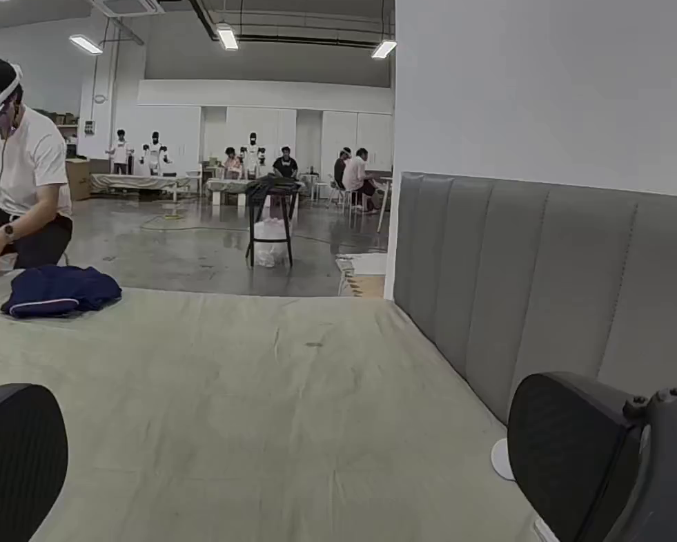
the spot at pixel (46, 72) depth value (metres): 6.89
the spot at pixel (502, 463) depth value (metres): 0.49
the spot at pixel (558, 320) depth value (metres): 0.48
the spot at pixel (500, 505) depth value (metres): 0.43
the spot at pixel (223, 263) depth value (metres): 3.45
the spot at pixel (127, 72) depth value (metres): 7.11
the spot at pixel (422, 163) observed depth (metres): 1.28
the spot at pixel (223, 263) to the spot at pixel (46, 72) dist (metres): 8.35
